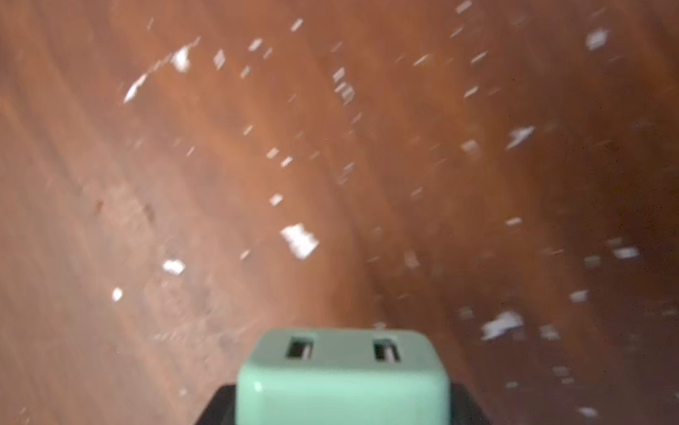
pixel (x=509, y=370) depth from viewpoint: 16.6 centimeters
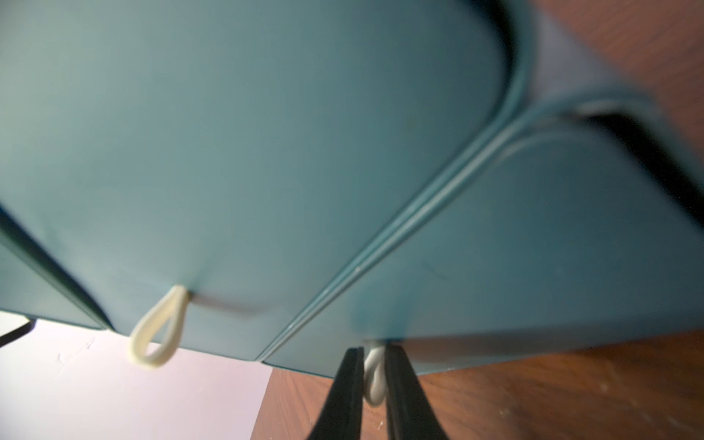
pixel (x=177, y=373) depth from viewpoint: 50.8 centimeters
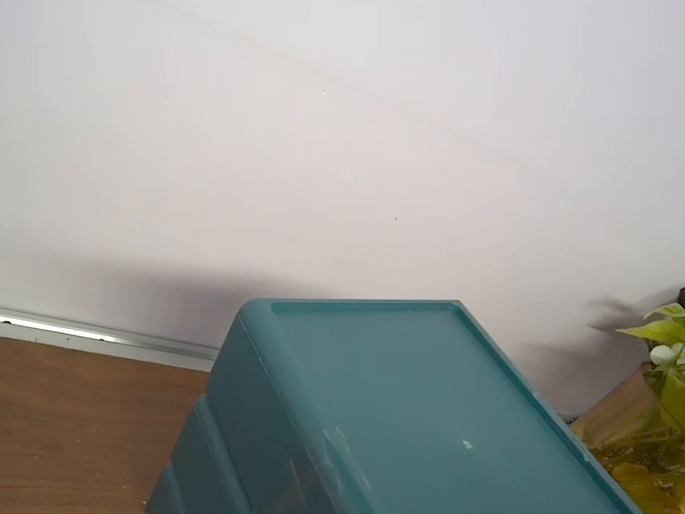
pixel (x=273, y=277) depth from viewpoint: 50.7 centimeters
